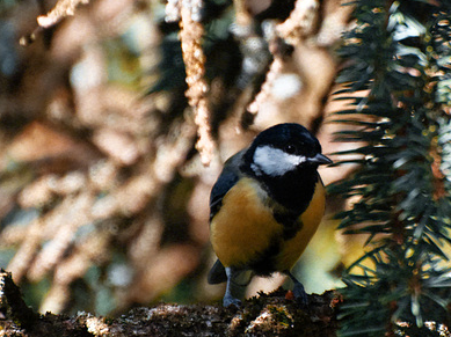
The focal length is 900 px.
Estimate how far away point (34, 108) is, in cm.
50.1
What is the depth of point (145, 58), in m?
0.494
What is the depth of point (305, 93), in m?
0.506
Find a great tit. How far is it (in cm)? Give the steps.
Pixel: (267, 210)
Edge pixels: (230, 305), (297, 124)
Span in pixels = √((297 - 230)² + (305 - 124)²) = 193 px
True span ≈ 9.7 cm
Depth = focal length × true span / span in pixels = 900 × 9.7 / 193 = 45.2 cm
